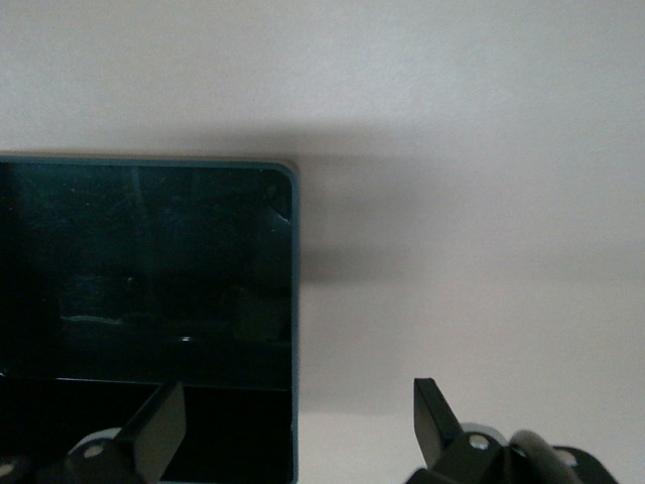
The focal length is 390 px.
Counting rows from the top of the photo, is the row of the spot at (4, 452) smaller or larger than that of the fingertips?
larger
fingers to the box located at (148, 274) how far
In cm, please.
24.3 centimeters
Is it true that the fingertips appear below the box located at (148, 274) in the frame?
yes
